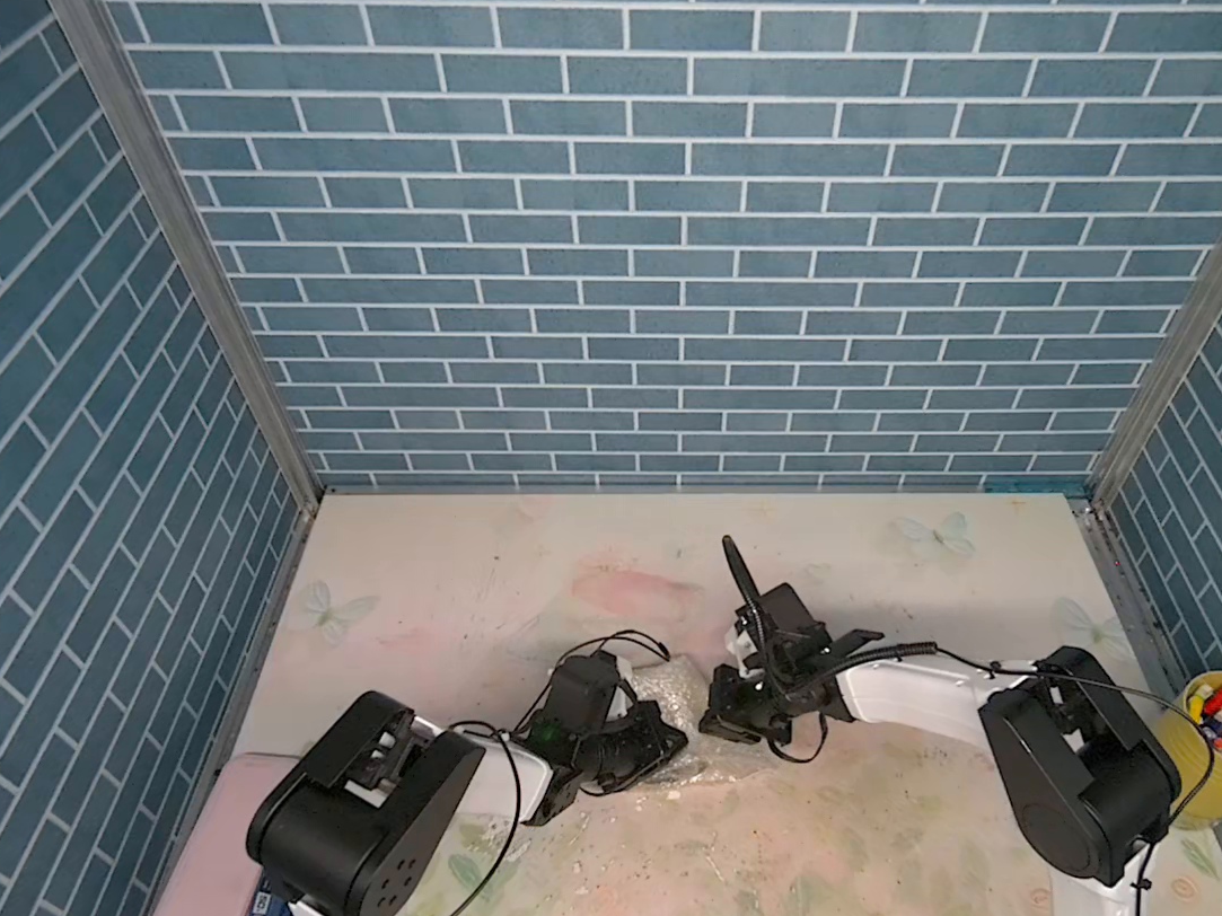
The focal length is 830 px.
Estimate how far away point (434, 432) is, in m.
1.187
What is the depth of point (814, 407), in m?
1.159
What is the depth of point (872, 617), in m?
1.094
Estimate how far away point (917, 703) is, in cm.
64.8
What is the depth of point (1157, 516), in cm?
114.9
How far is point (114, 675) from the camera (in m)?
0.833
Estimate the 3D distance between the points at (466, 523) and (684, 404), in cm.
36.3
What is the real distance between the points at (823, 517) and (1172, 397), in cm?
48.7
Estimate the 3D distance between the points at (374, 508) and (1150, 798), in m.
1.039
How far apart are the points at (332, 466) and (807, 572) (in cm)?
71.9
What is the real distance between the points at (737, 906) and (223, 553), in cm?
75.5
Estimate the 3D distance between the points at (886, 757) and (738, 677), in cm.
22.2
